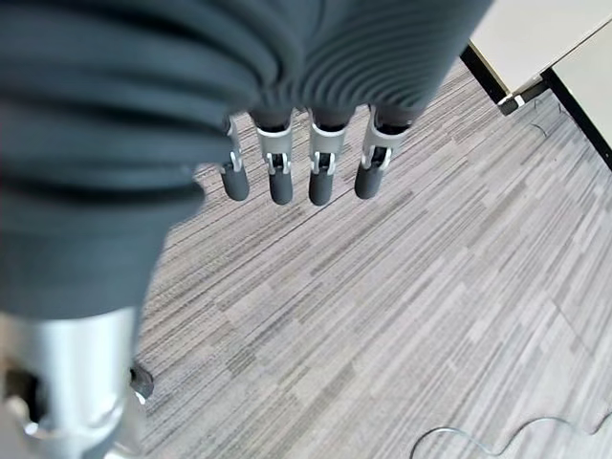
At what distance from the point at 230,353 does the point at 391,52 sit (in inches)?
23.64

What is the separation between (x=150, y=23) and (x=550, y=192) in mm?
1389

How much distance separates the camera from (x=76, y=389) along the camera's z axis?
0.079 m

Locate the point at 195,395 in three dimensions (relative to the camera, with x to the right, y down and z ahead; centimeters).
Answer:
(-17.7, 27.9, 55.9)

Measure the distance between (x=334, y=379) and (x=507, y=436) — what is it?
51.0cm

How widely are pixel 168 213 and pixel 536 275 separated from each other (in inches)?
46.58

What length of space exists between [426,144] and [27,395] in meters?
1.028

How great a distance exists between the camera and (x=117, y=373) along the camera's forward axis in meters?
0.085

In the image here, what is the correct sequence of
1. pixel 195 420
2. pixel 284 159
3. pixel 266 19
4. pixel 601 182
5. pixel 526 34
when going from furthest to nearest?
pixel 601 182 > pixel 526 34 > pixel 195 420 > pixel 284 159 > pixel 266 19

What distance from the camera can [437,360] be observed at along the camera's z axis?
2.469 ft

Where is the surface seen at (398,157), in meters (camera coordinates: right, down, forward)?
(0.308, -0.250, 0.872)

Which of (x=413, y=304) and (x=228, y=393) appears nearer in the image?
(x=228, y=393)

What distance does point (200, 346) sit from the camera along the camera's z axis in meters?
0.580

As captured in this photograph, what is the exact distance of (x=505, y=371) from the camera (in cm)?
81.3

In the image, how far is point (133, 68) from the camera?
0.055 meters

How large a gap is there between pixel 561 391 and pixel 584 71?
1149 millimetres

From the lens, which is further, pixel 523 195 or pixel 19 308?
pixel 523 195

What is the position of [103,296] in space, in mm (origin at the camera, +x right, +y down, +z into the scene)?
(-44, 13, 72)

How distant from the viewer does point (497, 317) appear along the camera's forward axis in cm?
84.8

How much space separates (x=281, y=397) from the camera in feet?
2.005

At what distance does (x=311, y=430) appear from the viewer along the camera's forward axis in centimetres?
61.5

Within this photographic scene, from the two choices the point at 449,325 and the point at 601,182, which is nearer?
the point at 449,325

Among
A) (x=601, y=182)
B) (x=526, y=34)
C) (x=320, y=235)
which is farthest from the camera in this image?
(x=601, y=182)
